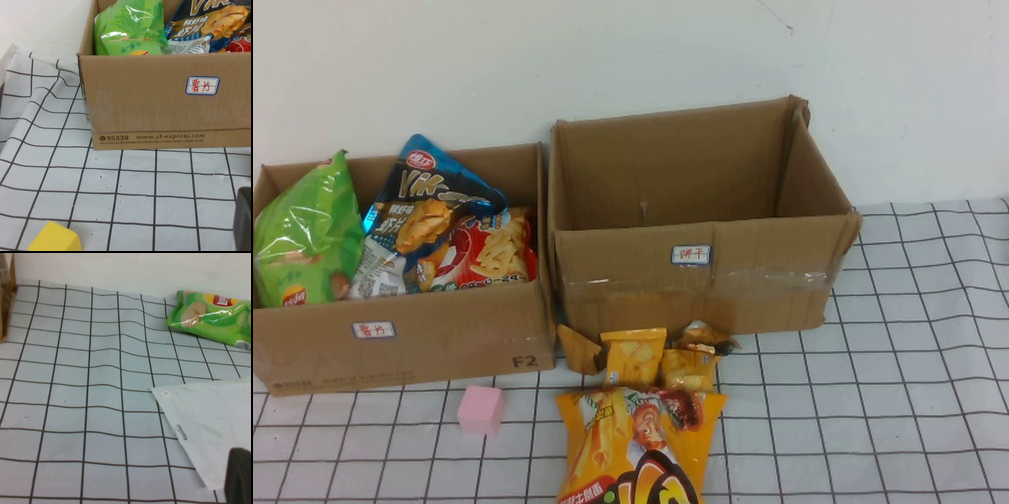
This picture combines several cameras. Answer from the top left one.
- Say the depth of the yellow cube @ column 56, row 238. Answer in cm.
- Approximately 30.9 centimeters.
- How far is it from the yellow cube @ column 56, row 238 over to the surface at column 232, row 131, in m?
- Approximately 0.257 meters.
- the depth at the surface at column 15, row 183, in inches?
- Approximately 15.8 inches.
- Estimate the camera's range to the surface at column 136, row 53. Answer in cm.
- Approximately 40.7 centimeters.
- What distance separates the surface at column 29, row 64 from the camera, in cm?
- Approximately 49.2 centimeters.
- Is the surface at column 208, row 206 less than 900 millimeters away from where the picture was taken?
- Yep.
